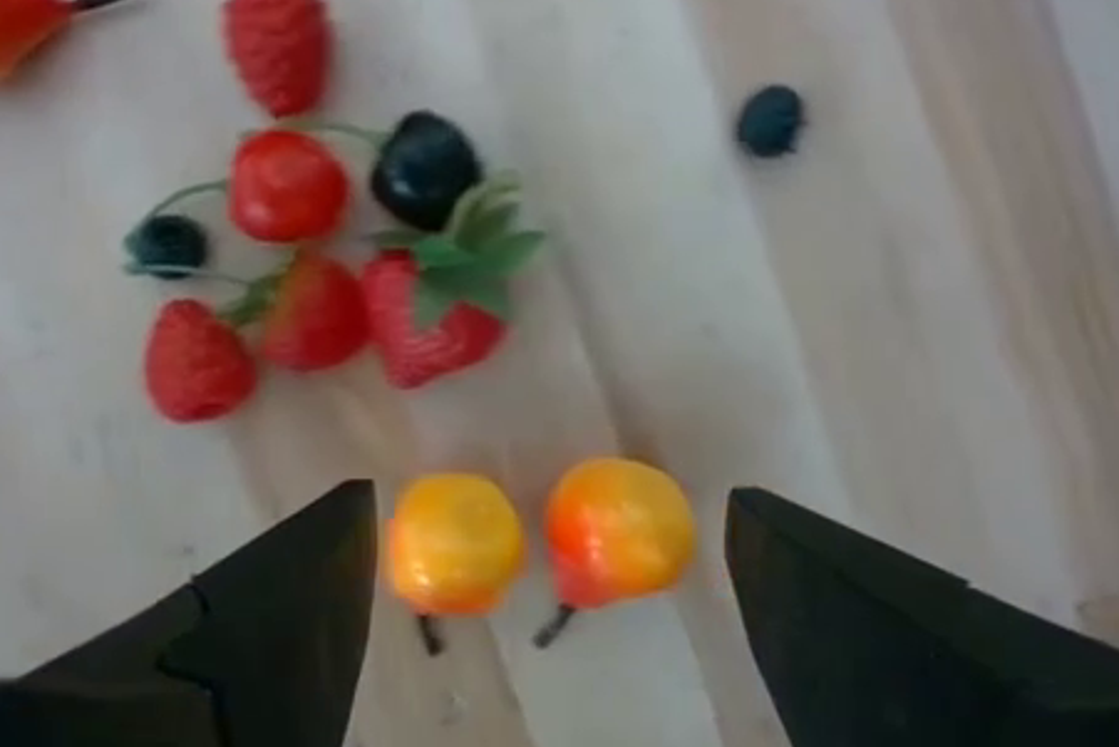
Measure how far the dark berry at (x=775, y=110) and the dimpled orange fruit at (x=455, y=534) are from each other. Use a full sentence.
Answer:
Measured point to point, the dark berry at (x=775, y=110) and the dimpled orange fruit at (x=455, y=534) are 11.3 cm apart.
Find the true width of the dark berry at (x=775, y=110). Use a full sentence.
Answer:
The real-world width of the dark berry at (x=775, y=110) is close to 1.3 cm.
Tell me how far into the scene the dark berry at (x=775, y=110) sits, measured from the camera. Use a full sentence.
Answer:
The depth at the dark berry at (x=775, y=110) is 17.2 cm.
